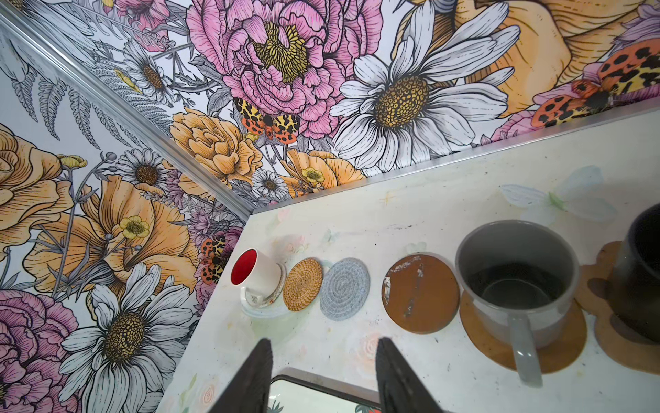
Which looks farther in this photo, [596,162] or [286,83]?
[286,83]

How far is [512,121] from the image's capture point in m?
0.401

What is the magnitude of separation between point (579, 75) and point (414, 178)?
256 millimetres

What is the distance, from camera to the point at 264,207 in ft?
2.756

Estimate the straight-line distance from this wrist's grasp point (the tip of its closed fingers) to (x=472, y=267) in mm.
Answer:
222

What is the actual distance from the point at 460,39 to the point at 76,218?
2.727ft

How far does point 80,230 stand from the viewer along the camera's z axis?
0.539 metres

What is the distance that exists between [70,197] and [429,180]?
2.609ft

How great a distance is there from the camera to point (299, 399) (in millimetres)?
359

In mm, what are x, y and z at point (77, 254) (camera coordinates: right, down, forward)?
(-564, 76, 530)

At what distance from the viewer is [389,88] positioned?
409mm

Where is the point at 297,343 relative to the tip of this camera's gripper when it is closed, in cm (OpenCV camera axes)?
(-4.5, 16.3, 33.0)

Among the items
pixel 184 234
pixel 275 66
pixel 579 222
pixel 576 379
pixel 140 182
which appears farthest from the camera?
pixel 184 234

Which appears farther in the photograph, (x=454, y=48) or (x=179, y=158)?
(x=179, y=158)

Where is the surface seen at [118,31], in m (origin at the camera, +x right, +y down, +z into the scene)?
(-0.410, -0.353, 0.466)

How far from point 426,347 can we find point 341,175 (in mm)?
418

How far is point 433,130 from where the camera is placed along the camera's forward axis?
1.474ft

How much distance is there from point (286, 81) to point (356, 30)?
0.160m

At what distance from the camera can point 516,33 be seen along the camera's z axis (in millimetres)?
311

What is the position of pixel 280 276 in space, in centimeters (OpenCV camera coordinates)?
(-9.8, 12.6, 53.5)

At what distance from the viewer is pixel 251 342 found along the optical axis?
49.3 centimetres

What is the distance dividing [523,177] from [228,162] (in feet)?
2.288

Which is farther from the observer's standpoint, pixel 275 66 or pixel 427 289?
pixel 275 66

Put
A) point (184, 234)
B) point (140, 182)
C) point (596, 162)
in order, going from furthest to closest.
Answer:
1. point (184, 234)
2. point (140, 182)
3. point (596, 162)

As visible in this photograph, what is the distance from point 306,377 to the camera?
38.0 cm

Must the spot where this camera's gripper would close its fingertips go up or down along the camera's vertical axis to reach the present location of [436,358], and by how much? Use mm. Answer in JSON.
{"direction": "down", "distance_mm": 116}

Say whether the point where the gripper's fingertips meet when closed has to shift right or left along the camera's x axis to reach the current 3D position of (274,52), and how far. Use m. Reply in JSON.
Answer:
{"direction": "left", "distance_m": 0.088}
